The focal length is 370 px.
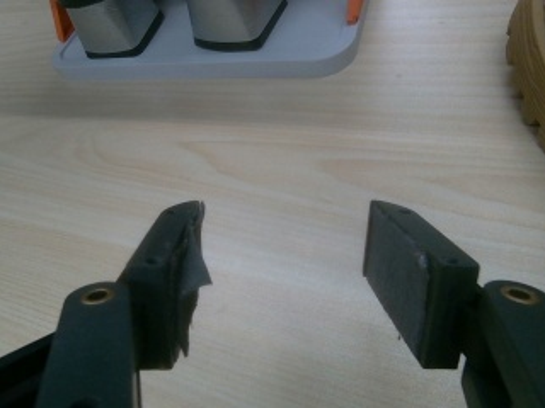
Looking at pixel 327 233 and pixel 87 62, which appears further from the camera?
pixel 87 62

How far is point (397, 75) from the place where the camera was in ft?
0.68

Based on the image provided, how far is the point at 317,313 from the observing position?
0.494 feet

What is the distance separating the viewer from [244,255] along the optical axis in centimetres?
17.1

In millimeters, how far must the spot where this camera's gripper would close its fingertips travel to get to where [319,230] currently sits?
60

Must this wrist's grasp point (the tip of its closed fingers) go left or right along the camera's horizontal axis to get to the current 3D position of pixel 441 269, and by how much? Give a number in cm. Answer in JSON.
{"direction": "right", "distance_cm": 3.0}

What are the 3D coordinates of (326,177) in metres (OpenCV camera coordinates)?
(0.026, -0.013, 0.183)

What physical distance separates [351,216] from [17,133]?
248mm

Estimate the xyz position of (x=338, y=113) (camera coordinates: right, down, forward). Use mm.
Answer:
(35, -49, 202)

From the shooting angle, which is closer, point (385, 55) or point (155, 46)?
point (385, 55)

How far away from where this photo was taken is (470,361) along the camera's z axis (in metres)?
0.07

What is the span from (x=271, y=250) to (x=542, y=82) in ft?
0.43

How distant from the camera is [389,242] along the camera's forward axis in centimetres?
9.0

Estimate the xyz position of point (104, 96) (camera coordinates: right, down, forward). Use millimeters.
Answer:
(-121, -78, 260)

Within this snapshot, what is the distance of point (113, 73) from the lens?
0.863ft

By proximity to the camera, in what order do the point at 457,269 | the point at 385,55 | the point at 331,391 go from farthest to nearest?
the point at 385,55, the point at 331,391, the point at 457,269

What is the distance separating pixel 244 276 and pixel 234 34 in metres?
0.15

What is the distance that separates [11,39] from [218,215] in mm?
324

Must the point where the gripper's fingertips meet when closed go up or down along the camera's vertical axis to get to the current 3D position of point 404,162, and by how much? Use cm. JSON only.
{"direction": "up", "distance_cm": 2.6}

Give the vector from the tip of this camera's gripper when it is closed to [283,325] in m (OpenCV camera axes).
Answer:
(0.003, 0.043, 0.038)

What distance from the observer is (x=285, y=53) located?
0.721 ft

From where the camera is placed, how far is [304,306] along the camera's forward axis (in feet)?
0.50

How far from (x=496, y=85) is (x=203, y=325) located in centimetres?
18.0

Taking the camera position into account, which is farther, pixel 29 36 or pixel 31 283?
pixel 29 36

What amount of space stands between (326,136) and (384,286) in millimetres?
116

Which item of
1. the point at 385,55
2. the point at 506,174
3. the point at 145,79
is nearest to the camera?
the point at 506,174

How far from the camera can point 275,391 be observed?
13.9 centimetres
